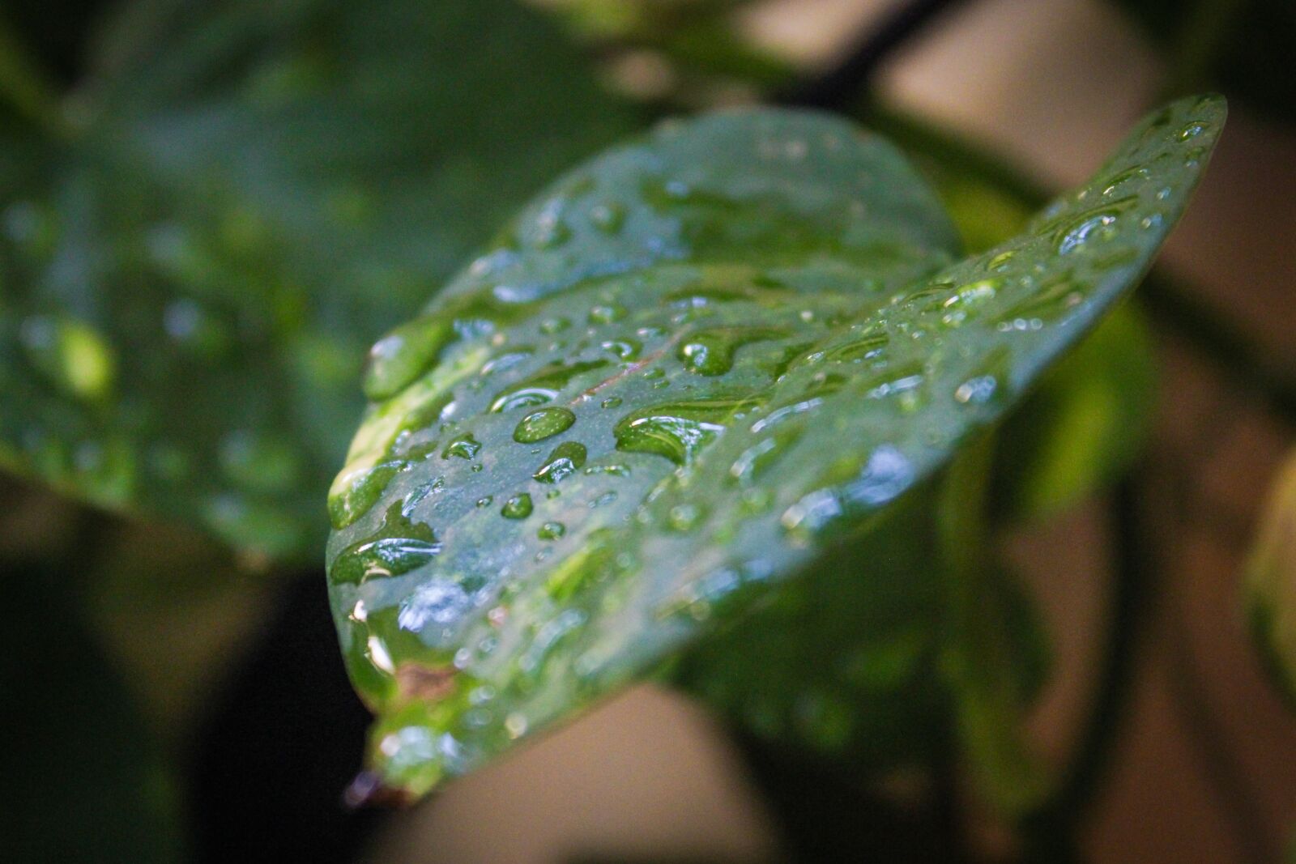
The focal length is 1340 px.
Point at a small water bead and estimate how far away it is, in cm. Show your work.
Pixel: (678, 427)
Edges: (617, 442), (758, 403)
Size in pixels = √((758 − 617)² + (442 − 403)²) = 146 px
True size ≈ 1.0 cm
Depth = focal length × true size ÷ size in pixels = 1340 × 1.0 ÷ 146 = 9.2 cm
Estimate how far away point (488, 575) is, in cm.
8.6
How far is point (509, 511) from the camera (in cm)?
8.9
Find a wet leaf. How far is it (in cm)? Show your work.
Pixel: (691, 408)
Edges: (341, 635), (1209, 97)
Size in pixels = √((1209 − 341)² + (635 − 97)²) = 1021 px
True size ≈ 6.9 cm
Depth = focal length × true size ÷ size in pixels = 1340 × 6.9 ÷ 1021 = 9.1 cm
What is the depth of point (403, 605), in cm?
8.4
